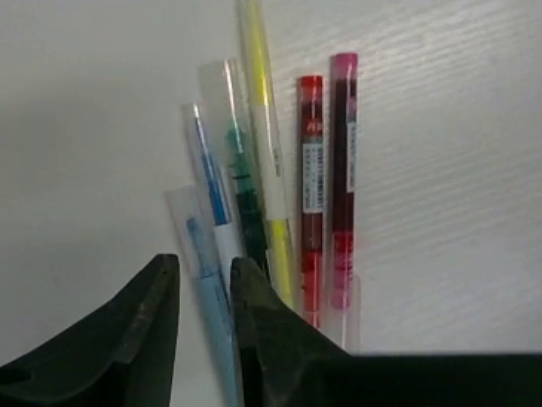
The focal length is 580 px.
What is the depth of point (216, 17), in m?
0.240
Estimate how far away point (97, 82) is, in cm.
24.3
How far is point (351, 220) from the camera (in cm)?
25.0
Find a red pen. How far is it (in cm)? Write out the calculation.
Position in the image: (345, 61)
Endpoints: (344, 54), (344, 312)
Apparent size = 312 − 54 = 258 px
Physical size ≈ 11.1 cm
Depth = focal length × physical size / apparent size = 580 × 11.1 / 258 = 25.0 cm
